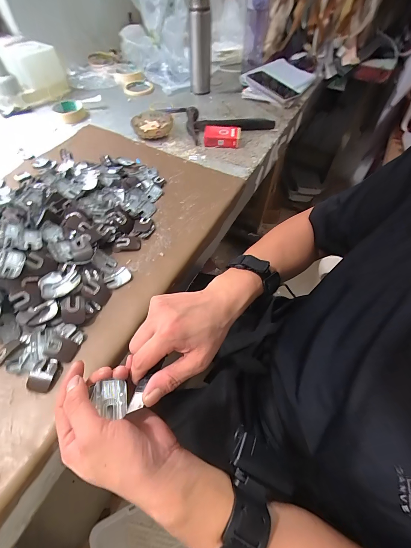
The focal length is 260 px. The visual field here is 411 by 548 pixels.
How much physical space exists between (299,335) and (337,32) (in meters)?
1.013

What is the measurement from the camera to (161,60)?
2.758 feet

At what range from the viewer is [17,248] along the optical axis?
0.380m

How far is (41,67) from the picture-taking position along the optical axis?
782mm

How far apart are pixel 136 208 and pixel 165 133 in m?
0.277

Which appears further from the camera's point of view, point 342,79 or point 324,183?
point 324,183

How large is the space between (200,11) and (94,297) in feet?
2.566

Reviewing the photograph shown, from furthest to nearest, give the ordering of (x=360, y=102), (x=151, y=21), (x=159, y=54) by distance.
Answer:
(x=360, y=102), (x=151, y=21), (x=159, y=54)

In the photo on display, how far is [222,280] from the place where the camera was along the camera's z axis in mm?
330

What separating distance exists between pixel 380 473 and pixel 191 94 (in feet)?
3.271

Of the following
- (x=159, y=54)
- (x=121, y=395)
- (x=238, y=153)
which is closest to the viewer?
(x=121, y=395)

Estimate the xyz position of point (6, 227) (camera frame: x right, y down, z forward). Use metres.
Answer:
(-0.298, -0.070, 0.391)

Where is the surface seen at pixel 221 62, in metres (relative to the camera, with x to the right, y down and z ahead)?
(0.058, -0.770, 0.955)

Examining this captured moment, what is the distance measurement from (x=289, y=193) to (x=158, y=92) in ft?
3.009

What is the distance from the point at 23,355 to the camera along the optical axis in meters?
0.346

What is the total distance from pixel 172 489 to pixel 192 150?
644 mm

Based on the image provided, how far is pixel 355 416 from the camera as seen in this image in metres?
0.233

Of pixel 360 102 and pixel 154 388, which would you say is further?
pixel 360 102

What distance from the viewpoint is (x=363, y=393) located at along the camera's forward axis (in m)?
0.231

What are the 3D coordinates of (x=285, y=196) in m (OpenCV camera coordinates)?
(0.455, -0.442, 1.492)

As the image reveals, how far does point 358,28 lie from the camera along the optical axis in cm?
81.1

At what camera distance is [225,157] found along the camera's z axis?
622 mm

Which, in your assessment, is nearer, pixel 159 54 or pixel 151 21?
pixel 159 54
